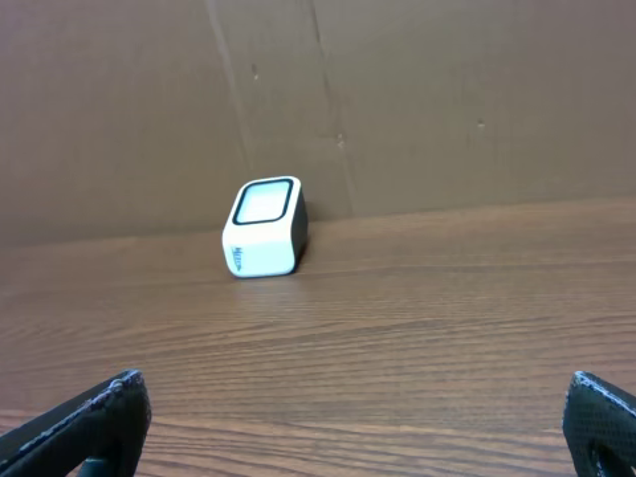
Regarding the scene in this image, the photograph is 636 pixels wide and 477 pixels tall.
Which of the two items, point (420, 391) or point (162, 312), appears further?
point (162, 312)

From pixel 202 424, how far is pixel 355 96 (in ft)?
1.436

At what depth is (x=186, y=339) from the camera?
45.9cm

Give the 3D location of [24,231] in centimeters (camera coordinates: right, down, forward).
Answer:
(-58.3, -1.5, 90.2)

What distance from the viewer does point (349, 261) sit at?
1.752 feet

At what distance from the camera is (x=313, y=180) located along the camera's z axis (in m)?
0.657

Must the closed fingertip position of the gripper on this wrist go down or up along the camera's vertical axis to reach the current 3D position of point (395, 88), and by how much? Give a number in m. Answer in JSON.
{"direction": "up", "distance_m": 0.234}

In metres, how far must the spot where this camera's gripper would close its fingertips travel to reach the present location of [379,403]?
0.251

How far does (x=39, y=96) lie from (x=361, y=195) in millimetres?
554

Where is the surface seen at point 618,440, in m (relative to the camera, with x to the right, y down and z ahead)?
(0.053, 0.036, 0.071)

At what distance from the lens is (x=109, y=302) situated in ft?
1.880

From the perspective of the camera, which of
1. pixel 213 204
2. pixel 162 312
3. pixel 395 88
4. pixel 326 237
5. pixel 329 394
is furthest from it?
pixel 213 204

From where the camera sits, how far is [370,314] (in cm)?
42.8

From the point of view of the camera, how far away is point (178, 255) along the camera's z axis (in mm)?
667

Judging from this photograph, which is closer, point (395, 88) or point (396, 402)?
point (396, 402)

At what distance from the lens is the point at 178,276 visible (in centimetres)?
59.9

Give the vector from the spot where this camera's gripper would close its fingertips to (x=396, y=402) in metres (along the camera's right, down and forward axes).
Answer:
(0.052, 0.089, 0.226)

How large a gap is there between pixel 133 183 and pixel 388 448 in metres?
0.642

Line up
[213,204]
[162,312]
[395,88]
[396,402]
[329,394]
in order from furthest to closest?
[213,204], [395,88], [162,312], [329,394], [396,402]

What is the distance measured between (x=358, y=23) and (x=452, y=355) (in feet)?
1.380

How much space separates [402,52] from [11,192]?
0.778 m

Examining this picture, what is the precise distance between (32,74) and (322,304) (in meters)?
0.623

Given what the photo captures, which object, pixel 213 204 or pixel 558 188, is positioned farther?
pixel 213 204

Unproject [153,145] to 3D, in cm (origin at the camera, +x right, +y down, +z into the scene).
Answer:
(-26.4, -15.1, 71.3)

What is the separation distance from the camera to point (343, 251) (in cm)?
56.4

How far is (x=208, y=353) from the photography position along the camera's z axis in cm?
42.9

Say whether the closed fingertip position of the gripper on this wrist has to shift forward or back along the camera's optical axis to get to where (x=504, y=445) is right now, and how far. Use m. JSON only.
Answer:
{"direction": "forward", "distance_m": 0.173}
